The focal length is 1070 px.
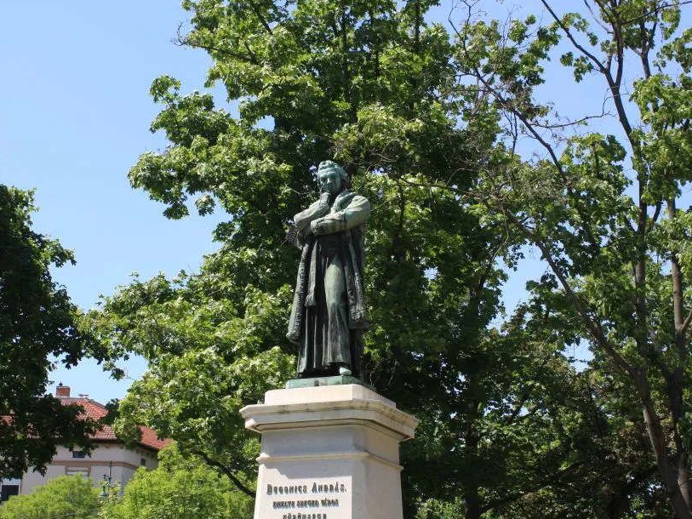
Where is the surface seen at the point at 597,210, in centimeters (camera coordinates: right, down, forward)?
(431, -84, 1849)

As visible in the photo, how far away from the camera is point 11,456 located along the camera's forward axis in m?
22.1

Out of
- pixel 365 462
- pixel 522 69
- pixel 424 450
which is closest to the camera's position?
pixel 365 462

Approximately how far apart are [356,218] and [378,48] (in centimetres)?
1063

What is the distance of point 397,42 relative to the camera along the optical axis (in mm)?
20657

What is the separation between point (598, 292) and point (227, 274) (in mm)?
6638

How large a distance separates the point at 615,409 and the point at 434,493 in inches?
240

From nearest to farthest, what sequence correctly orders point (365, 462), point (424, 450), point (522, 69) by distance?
point (365, 462), point (424, 450), point (522, 69)

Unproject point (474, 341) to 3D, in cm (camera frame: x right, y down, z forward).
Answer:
(225, 144, 1880)

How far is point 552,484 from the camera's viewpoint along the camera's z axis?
77.7 ft

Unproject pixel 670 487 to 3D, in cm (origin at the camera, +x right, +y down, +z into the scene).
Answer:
(572, 402, 1894)

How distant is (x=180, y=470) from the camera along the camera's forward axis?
38.5 m

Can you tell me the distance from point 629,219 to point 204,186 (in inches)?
314

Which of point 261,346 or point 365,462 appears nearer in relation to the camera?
point 365,462

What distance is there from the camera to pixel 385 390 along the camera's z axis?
61.2ft

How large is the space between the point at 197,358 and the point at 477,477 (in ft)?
17.4

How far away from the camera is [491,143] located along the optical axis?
19250 mm

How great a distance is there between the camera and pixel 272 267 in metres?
19.3

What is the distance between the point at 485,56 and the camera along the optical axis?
64.7 ft

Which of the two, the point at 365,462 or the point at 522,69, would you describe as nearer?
the point at 365,462

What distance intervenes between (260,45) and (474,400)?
774 centimetres

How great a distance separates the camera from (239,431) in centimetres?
1705

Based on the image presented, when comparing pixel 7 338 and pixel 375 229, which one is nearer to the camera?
pixel 375 229
